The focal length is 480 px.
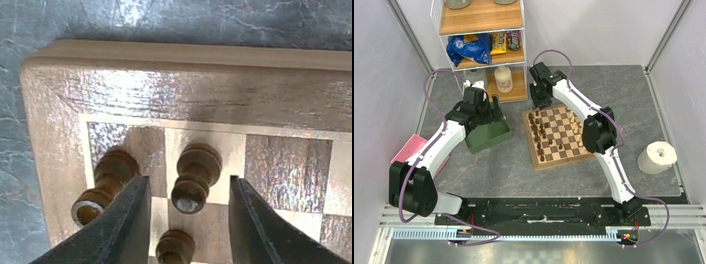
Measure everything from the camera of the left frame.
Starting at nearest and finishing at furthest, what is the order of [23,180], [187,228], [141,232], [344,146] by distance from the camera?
[141,232] < [344,146] < [187,228] < [23,180]

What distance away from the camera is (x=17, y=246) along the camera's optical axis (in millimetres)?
252

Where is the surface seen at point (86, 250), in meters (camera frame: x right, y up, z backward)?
(-0.017, -0.022, -0.089)

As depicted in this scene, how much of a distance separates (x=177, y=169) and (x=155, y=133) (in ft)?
0.051

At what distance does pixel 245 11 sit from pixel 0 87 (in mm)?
111

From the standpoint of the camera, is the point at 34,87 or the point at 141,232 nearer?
the point at 141,232

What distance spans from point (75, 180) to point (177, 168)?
0.045m

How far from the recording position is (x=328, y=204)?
17.1 cm

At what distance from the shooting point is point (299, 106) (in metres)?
0.157

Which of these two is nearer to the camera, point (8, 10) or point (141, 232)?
point (141, 232)

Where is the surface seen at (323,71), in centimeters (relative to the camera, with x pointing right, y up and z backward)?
(4.8, 2.0, -15.2)

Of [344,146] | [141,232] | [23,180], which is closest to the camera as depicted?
[141,232]

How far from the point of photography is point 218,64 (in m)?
0.160

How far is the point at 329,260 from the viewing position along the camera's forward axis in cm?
8.2

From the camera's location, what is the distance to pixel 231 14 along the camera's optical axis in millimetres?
174

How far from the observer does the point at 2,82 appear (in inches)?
8.20

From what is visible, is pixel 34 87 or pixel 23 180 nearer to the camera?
pixel 34 87

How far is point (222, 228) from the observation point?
7.36 inches

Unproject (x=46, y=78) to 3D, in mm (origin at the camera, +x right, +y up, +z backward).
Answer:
(-46, 20, -174)

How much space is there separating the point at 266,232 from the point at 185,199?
0.069 metres

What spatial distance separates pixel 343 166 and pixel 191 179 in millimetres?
53

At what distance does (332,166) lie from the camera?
0.164 metres

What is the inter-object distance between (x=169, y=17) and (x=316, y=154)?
0.242 ft
